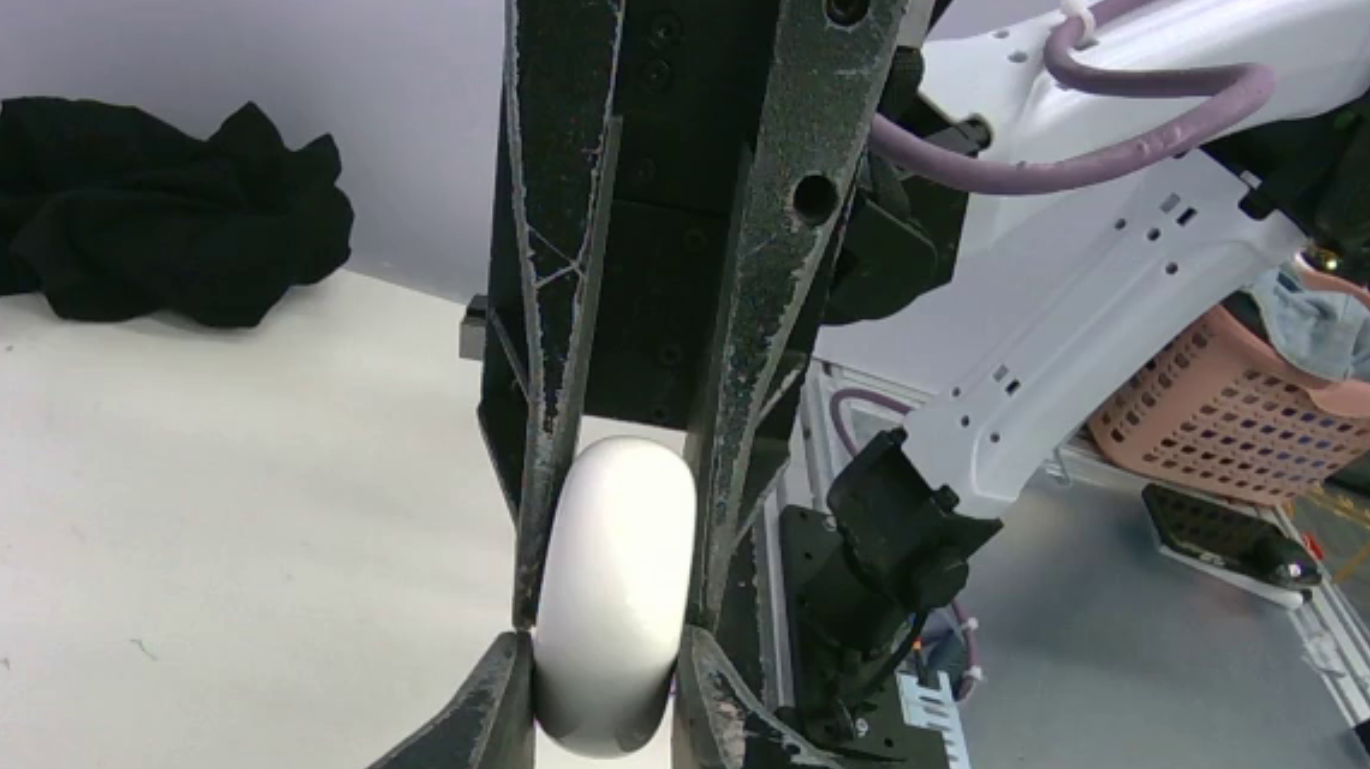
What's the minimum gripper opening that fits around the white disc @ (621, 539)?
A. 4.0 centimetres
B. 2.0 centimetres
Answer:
B.
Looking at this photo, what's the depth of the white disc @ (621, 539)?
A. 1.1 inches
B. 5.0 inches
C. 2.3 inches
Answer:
B.
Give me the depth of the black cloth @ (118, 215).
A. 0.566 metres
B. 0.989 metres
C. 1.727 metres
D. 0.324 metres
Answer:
A.
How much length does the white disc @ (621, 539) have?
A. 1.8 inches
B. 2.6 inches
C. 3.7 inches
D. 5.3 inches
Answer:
A.
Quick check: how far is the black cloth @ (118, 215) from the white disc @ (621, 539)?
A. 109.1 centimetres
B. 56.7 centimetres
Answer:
B.
